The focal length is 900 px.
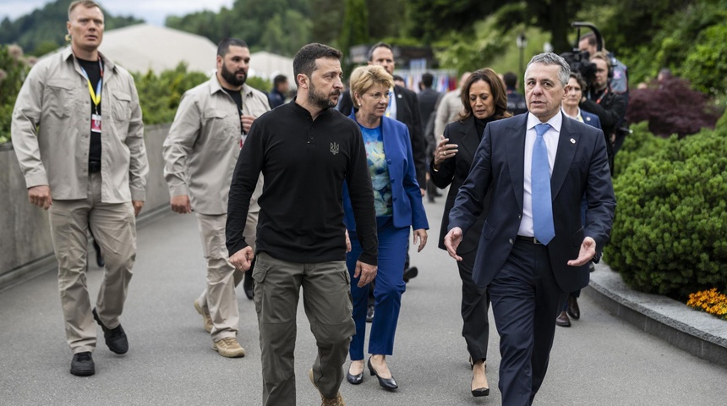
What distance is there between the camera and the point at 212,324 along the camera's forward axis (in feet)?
22.4

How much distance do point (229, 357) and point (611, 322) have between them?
315 centimetres

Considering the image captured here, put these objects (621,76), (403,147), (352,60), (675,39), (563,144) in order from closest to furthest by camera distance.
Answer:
(563,144) → (403,147) → (621,76) → (675,39) → (352,60)

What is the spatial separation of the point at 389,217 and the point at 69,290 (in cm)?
218

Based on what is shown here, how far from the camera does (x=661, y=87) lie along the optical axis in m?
13.6

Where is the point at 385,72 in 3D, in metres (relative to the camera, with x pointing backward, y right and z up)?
(-5.70, 0.14, 0.83)

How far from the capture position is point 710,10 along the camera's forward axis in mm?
20312

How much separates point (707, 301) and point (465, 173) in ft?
7.88

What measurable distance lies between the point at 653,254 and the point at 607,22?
25.9 metres

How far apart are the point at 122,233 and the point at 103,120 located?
2.54 ft

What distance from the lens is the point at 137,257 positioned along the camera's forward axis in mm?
10281

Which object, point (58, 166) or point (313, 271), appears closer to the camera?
point (313, 271)

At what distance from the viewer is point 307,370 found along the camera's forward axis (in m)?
6.03

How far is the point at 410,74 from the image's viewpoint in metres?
40.8

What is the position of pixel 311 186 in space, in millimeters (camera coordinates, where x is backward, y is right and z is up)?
(-4520, -261, 83)

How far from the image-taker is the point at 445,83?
32.9m

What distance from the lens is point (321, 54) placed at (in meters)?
4.54

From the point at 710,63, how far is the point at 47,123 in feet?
44.1

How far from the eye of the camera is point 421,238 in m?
5.68

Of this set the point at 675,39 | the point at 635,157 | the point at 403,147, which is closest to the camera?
the point at 403,147

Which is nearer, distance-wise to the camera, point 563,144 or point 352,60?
point 563,144

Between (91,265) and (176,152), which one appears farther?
(91,265)

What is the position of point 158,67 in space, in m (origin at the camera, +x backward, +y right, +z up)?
(-25.86, -5.89, 3.90)
